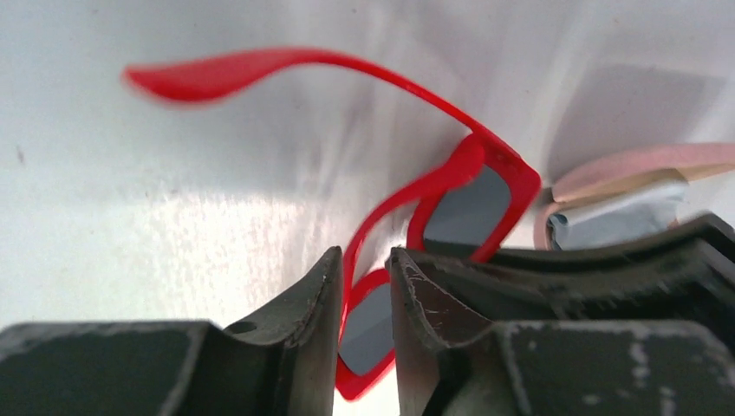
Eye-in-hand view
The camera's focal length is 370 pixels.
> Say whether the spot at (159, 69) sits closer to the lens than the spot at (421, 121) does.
yes
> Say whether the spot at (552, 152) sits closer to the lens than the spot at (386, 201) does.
no
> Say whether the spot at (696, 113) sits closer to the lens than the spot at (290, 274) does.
no
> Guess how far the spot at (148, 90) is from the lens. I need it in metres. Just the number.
0.110
